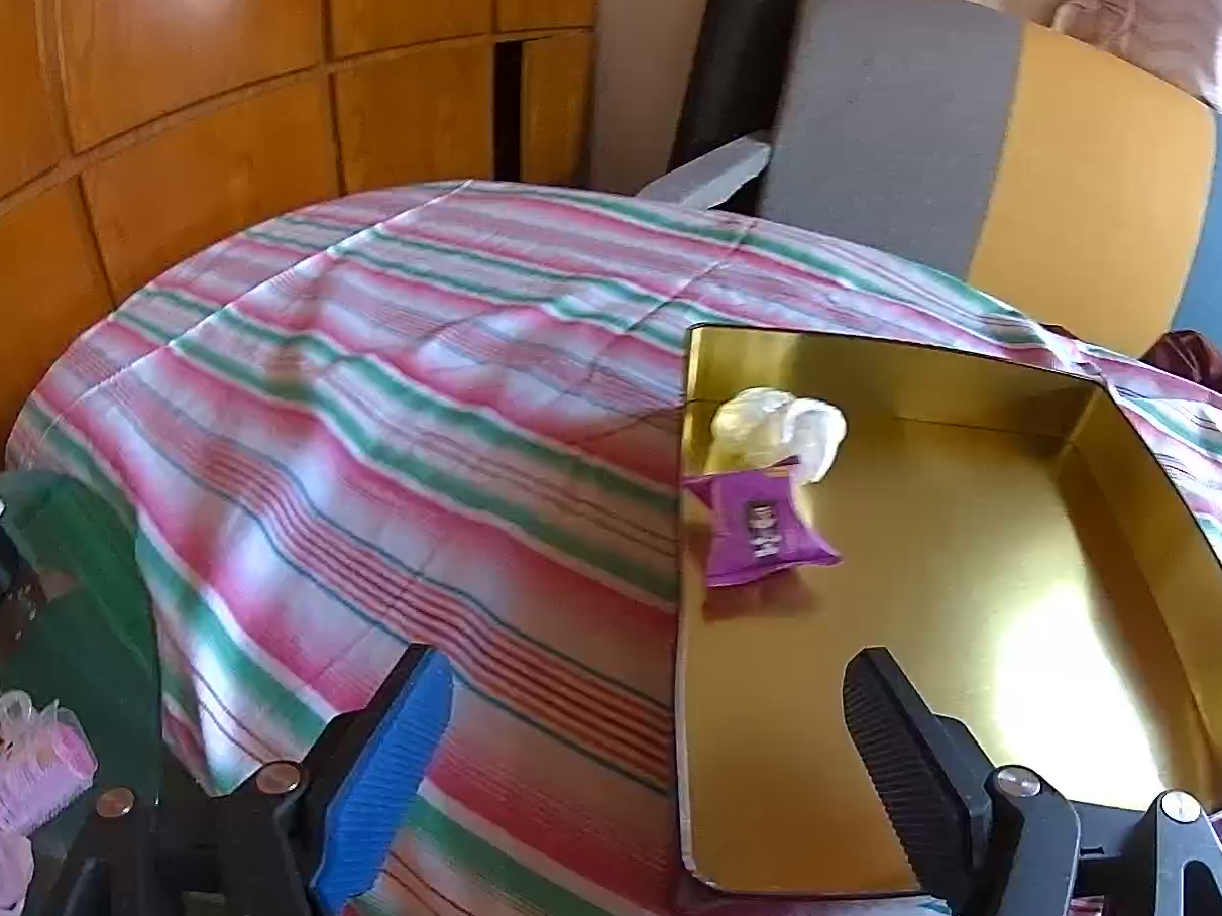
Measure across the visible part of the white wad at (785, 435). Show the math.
Real size ≈ 6.5 cm
Edges: (709, 426), (839, 443)
Apparent size = √((839 − 709)² + (443 − 426)²) = 131 px
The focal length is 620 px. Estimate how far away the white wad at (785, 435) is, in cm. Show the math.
Distance = focal length × real size / apparent size = 620 × 6.5 / 131 = 30.8 cm
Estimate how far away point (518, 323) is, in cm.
41.2
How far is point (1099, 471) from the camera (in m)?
0.318
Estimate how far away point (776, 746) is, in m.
0.208
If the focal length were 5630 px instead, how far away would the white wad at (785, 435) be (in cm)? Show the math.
Distance = focal length × real size / apparent size = 5630 × 6.5 / 131 = 279.4 cm
